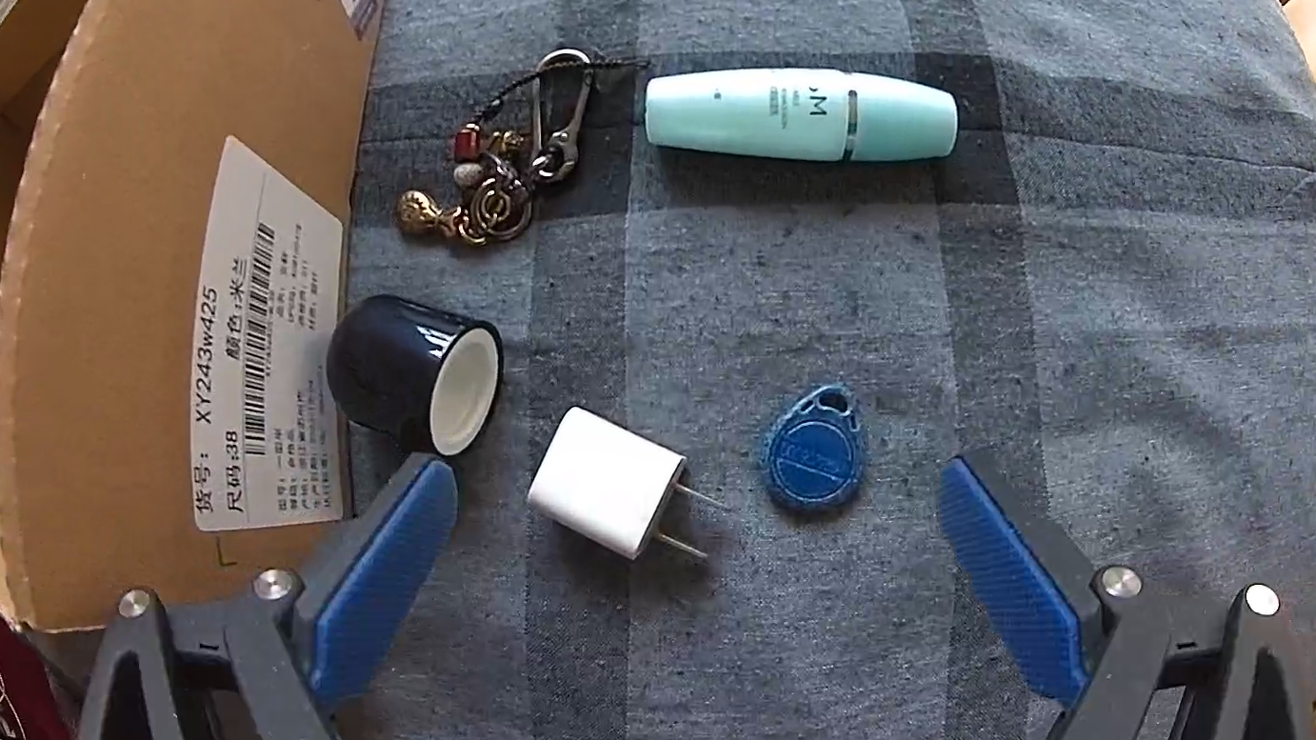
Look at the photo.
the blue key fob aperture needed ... 2.6cm
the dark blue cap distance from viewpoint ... 12.3cm
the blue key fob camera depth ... 14.2cm
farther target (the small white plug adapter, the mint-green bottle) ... the mint-green bottle
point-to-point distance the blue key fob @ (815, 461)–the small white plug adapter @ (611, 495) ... 5.1cm
